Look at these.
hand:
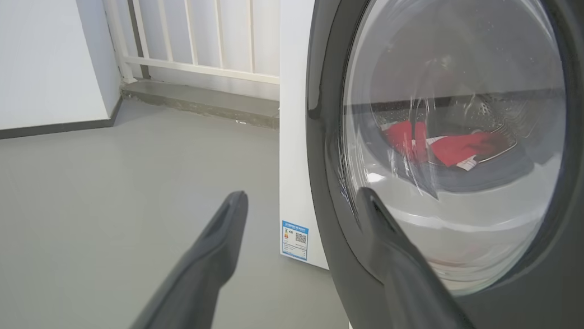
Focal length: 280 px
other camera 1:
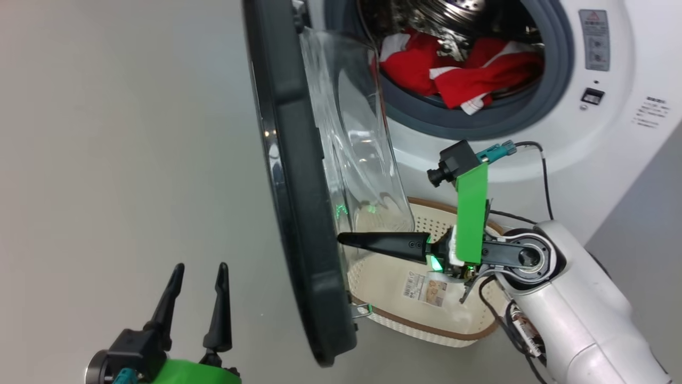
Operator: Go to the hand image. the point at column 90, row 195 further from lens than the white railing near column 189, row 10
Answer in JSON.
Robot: {"estimate": false}
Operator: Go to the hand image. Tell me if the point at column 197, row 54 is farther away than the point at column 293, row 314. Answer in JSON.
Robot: {"estimate": true}
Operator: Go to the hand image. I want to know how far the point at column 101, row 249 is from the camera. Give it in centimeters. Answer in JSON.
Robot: {"estimate_cm": 72}
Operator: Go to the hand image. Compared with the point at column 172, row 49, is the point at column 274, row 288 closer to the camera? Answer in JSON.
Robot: {"estimate": true}
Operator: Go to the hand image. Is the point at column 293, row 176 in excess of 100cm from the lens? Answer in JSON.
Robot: {"estimate": false}
